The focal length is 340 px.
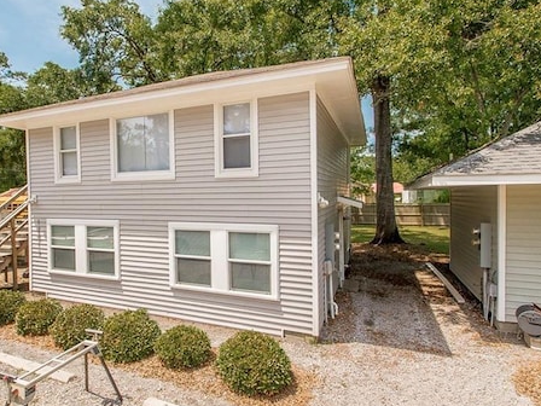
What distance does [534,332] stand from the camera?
6.09 metres

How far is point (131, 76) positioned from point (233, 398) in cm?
2022

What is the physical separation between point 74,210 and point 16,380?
5.63 meters

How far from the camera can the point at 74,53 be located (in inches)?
723

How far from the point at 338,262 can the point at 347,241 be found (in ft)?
10.8

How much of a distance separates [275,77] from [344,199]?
3.84 meters

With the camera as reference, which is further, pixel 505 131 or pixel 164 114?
pixel 505 131

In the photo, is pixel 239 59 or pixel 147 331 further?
pixel 239 59

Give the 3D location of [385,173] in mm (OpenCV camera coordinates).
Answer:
(5783, -1511, 18009)

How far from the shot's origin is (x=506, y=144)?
7321mm

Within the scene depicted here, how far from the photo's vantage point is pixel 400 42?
808cm

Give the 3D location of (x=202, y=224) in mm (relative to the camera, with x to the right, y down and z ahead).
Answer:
(-1395, 425, 6769)

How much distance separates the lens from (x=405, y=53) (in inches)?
312

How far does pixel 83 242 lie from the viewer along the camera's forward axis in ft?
26.1

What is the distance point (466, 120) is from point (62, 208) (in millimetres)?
17679

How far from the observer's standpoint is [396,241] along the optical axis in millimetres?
17478

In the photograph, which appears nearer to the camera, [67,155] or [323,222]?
[323,222]

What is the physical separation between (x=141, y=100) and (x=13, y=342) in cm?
524

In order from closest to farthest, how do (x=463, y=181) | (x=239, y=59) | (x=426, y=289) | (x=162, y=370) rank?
1. (x=162, y=370)
2. (x=463, y=181)
3. (x=426, y=289)
4. (x=239, y=59)

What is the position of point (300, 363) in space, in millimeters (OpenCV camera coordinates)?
(446, 2532, 5466)

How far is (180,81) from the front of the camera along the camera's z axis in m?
7.24

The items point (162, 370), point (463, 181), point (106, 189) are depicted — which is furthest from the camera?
point (106, 189)

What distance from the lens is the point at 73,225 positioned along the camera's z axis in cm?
804
